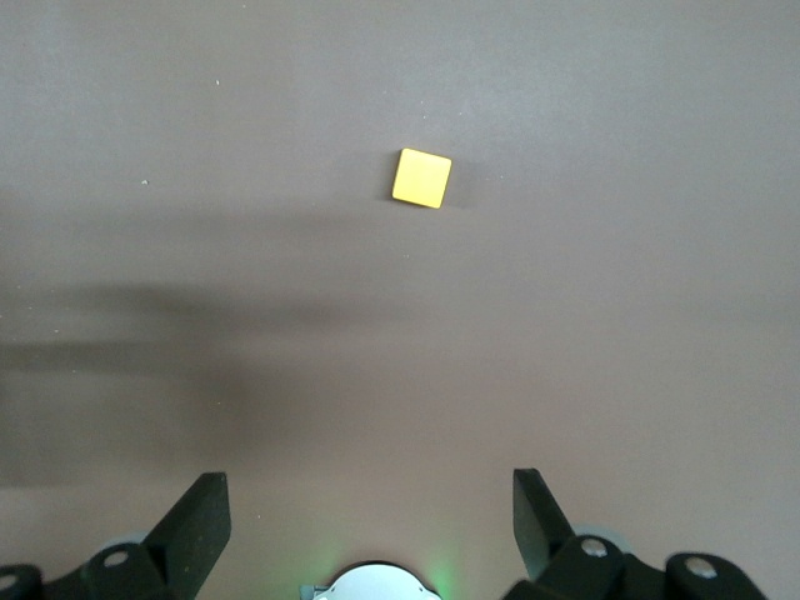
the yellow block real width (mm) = 52
